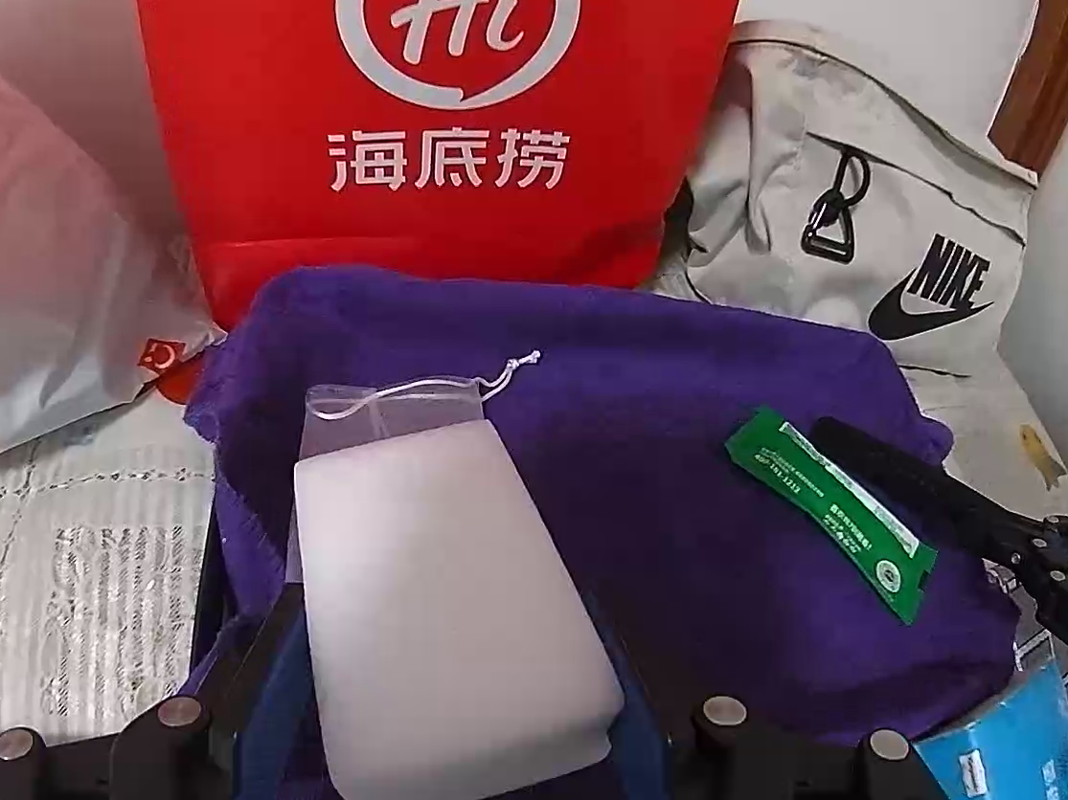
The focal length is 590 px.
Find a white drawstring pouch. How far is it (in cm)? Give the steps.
Location: (442, 597)
Endpoints: (305, 613), (562, 561)
Apparent size = √((562 − 305)² + (613 − 561)²) = 262 px
Physical size ≈ 4.9 cm
Distance from the camera = focal length × physical size / apparent size = 590 × 4.9 / 262 = 11.0 cm
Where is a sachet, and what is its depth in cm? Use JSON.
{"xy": [829, 511], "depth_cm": 22.8}
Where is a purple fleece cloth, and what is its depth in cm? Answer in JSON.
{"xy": [700, 511], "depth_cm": 23.1}
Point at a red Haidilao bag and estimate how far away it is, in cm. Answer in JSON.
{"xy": [451, 42], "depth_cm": 17.1}
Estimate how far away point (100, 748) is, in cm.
6.7
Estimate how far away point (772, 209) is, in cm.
25.7
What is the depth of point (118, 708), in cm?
16.9
